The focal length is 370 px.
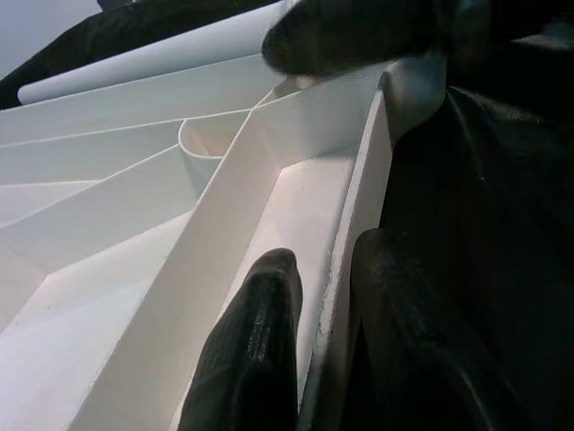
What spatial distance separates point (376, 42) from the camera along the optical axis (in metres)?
0.14

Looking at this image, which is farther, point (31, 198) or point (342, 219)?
point (31, 198)

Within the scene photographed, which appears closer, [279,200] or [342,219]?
[342,219]

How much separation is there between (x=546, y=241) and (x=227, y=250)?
0.11 meters

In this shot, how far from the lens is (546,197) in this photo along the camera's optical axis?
0.12 m

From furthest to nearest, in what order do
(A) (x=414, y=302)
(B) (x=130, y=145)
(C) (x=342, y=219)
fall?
(B) (x=130, y=145) → (C) (x=342, y=219) → (A) (x=414, y=302)

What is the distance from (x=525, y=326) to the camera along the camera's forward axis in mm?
97

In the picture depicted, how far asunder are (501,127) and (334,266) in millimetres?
114

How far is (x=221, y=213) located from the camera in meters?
0.15

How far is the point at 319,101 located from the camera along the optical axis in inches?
6.69

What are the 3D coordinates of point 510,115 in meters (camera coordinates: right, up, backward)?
(0.096, 0.044, -0.155)

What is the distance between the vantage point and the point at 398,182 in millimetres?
156

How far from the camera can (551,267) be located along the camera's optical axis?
10.5cm

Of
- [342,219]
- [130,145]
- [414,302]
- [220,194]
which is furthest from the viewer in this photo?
[130,145]

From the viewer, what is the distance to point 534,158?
0.445 ft

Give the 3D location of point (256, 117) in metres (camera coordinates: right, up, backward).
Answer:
(-0.017, 0.048, -0.176)

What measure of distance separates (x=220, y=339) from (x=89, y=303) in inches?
5.59

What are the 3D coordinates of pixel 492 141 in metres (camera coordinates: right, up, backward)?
(0.084, 0.031, -0.149)

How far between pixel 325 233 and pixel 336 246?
5.7 centimetres

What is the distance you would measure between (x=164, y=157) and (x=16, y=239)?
0.308 ft

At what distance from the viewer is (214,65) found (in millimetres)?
216

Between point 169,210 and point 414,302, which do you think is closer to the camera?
point 414,302
